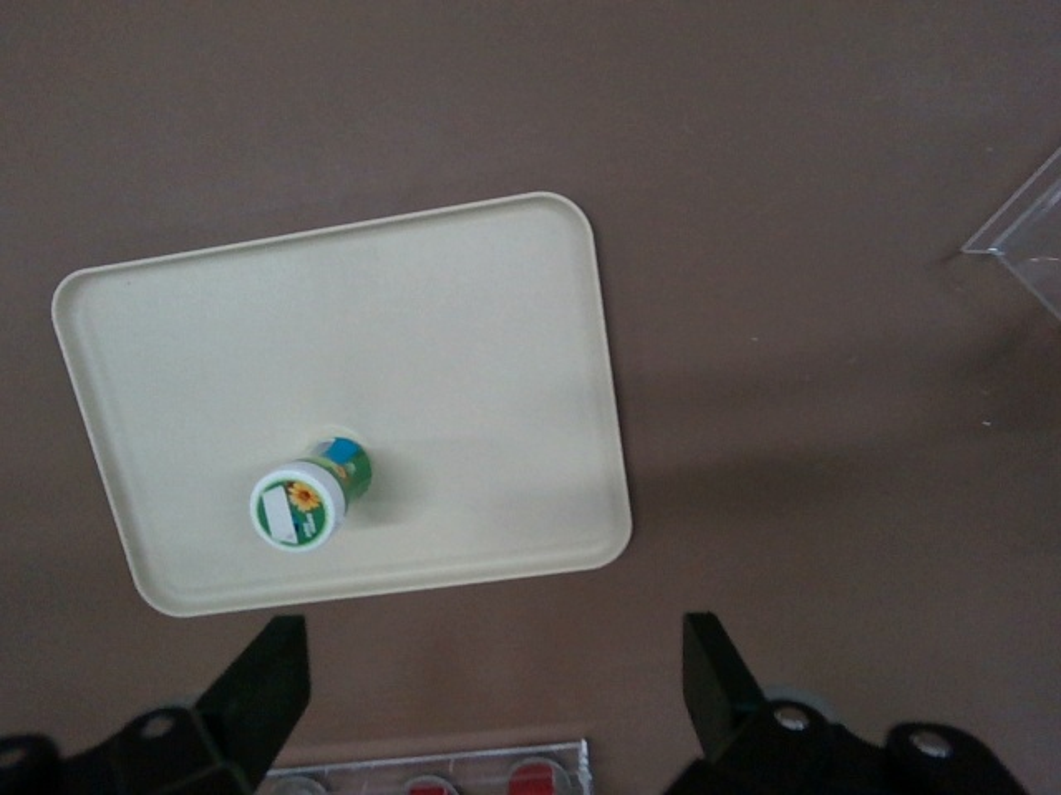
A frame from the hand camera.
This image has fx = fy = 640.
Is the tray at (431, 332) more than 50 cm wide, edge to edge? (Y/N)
N

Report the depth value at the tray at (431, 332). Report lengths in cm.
45 cm

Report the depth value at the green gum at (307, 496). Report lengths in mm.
386 mm

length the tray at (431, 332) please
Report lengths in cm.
38 cm

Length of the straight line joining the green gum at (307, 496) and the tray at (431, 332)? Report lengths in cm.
14 cm

